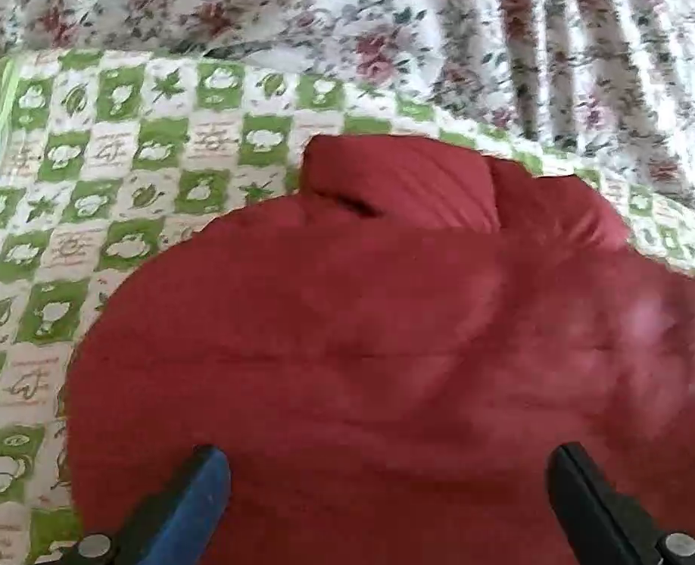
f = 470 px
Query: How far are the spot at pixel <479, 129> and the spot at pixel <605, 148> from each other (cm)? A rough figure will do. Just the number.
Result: 17
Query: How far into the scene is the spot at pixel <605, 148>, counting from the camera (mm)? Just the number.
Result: 450
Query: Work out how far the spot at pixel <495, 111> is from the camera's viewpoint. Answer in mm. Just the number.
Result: 409
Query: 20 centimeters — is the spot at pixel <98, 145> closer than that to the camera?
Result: no
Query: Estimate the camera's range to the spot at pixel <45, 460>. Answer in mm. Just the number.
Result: 177
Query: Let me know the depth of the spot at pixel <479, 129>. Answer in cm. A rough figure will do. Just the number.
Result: 40
